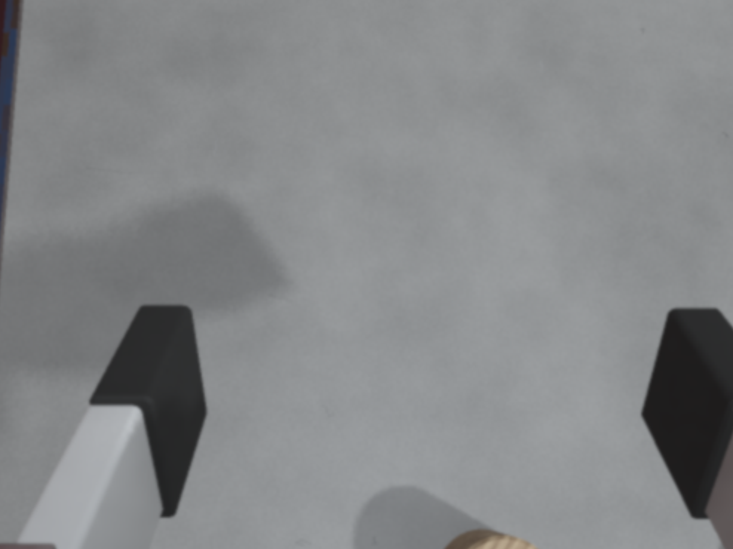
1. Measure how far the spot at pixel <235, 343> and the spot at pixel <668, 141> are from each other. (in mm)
157
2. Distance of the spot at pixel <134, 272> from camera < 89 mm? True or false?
False.
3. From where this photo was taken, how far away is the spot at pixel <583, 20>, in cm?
24.4
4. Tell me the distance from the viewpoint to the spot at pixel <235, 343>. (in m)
0.201
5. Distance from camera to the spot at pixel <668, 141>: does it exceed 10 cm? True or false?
True.
